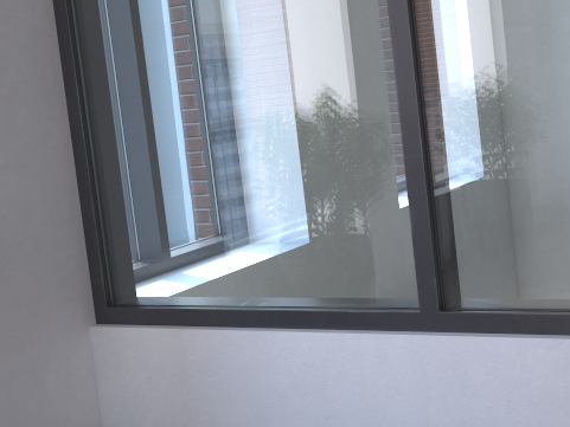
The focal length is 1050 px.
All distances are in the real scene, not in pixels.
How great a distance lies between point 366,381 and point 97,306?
1.07m

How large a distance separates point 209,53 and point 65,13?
0.59m

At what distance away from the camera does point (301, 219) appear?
10.5 feet

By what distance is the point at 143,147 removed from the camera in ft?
11.4

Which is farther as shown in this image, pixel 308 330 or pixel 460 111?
pixel 308 330

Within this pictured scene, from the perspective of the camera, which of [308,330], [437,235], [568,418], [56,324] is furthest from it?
[56,324]

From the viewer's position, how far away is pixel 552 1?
271 cm

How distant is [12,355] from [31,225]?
426 mm

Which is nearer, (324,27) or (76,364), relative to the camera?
(324,27)

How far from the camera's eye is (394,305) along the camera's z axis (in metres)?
3.08

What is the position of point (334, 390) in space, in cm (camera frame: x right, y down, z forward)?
(15, 53, 316)

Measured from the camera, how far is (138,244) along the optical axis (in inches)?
140

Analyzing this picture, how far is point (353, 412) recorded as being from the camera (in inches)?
124

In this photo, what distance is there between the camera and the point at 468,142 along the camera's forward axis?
2888mm

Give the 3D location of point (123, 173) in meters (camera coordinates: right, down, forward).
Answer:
(-0.54, -0.14, 3.54)

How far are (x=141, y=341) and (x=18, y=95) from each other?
0.91m

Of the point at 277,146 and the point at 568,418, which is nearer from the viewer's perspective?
the point at 568,418

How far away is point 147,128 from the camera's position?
136 inches

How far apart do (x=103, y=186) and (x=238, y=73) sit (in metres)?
0.68

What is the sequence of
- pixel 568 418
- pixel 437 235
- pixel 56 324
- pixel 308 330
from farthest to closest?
pixel 56 324
pixel 308 330
pixel 437 235
pixel 568 418

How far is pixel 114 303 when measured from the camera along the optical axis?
3.65m

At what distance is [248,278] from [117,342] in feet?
1.87

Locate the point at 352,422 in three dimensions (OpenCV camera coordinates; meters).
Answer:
(0.20, 0.63, 3.15)
